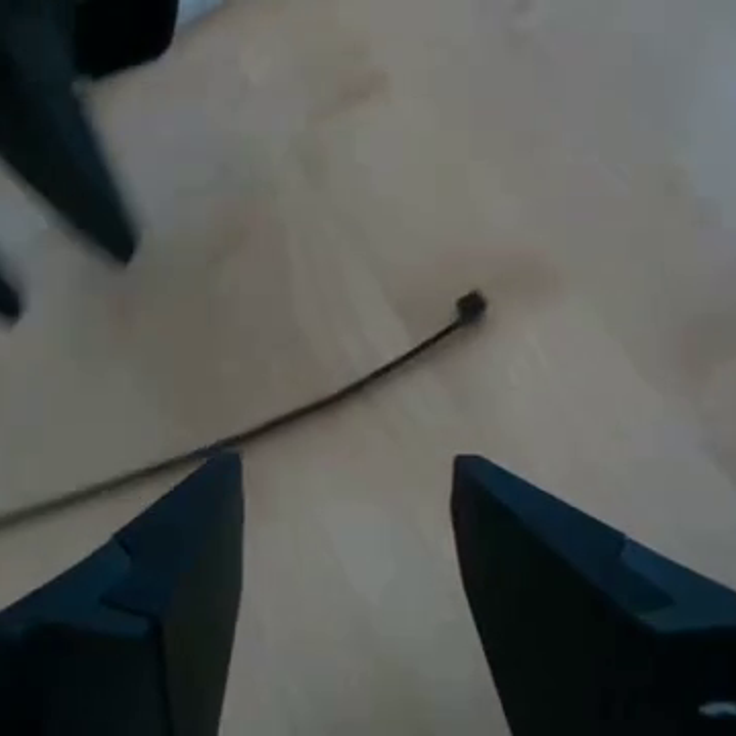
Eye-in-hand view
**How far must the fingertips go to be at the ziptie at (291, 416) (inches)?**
Roughly 3.2 in.

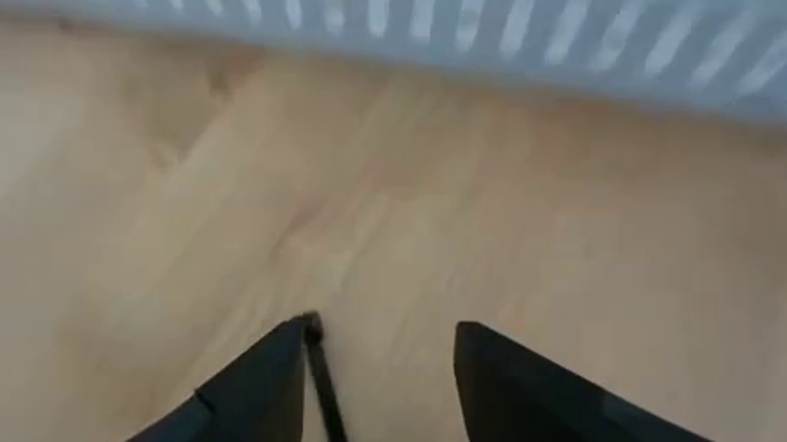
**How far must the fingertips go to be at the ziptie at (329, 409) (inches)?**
Roughly 1.6 in.

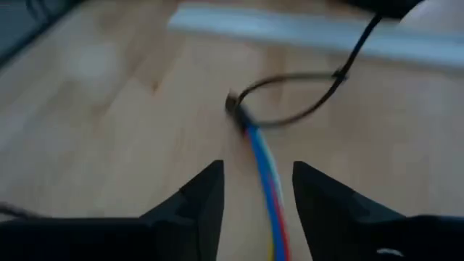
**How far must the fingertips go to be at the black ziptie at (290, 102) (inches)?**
Roughly 5.3 in.

